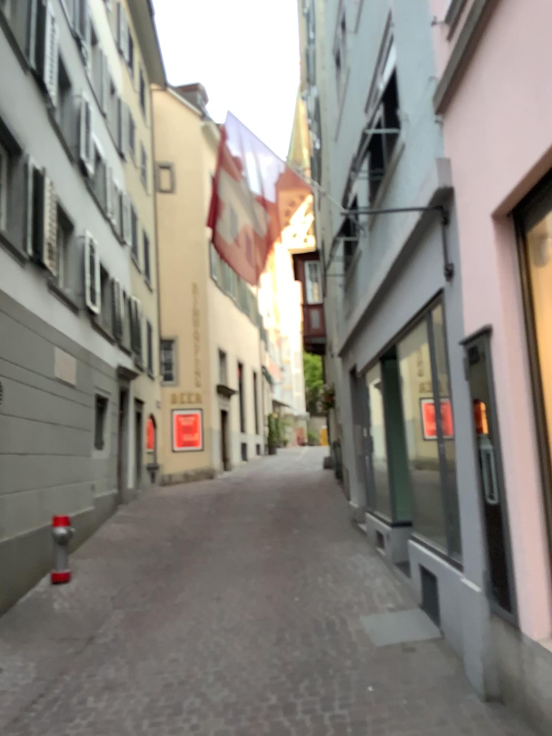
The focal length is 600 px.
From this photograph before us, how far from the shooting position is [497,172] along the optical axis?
9.91ft

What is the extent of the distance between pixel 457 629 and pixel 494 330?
200 centimetres

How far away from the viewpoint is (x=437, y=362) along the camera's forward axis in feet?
13.9

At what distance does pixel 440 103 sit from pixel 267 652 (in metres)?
4.05

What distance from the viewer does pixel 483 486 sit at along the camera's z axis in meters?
3.37

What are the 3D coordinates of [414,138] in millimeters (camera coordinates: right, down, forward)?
(1024, -1705, 4512)

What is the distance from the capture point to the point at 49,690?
4.17 metres

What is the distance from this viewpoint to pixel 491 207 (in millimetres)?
3039

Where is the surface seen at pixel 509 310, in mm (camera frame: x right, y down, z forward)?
(1179, -282, 3070)

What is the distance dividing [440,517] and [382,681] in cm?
125

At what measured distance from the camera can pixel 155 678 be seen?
4.21 meters

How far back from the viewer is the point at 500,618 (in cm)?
319

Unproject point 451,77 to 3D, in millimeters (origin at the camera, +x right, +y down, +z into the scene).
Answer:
(1093, -1808, 3783)

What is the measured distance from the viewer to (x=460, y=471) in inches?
148

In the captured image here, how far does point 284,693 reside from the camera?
12.3ft
